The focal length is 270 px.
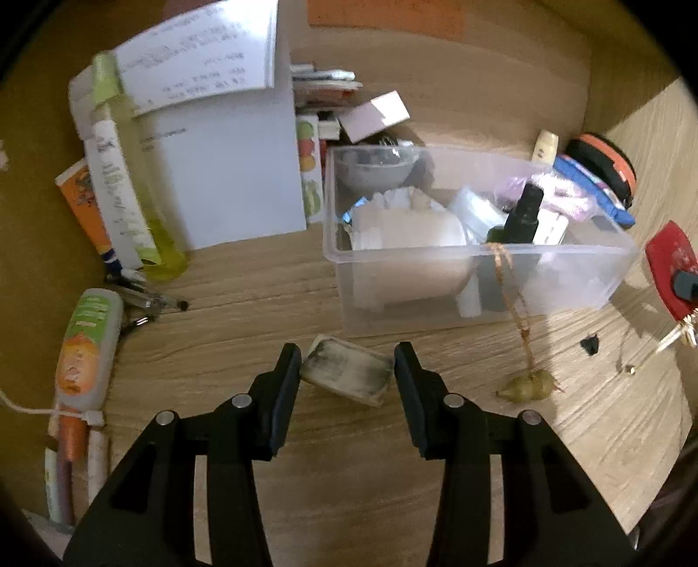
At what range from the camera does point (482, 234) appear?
18.8 centimetres

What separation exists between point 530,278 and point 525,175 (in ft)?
0.605

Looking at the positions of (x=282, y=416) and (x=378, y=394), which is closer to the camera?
(x=282, y=416)

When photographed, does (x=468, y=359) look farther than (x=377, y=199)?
No

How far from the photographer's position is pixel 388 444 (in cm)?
12.2

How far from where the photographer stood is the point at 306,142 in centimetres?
21.1

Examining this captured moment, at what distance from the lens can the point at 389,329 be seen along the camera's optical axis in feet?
0.547

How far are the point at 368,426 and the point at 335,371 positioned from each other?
4.6 cm

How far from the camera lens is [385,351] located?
164 mm

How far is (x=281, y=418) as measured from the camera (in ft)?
0.248

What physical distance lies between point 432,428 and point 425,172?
0.247 meters

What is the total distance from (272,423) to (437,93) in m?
0.393

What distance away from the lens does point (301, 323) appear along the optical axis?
0.589 ft

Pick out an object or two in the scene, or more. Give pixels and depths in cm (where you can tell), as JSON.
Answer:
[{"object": "clear plastic box", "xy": [567, 279]}, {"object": "gourd pendant", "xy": [526, 388], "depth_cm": 12.4}, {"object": "red pouch", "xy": [668, 257]}, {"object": "smudged whitish block", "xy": [349, 373], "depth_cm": 11.2}, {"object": "green bottle", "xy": [131, 196], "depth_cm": 14.8}]

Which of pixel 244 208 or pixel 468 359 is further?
pixel 244 208

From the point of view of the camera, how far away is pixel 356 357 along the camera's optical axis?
0.117 metres

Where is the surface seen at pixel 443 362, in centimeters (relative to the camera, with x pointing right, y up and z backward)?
(6.0, -5.1, -15.7)

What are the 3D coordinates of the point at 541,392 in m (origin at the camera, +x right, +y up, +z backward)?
(0.115, -0.066, -0.120)
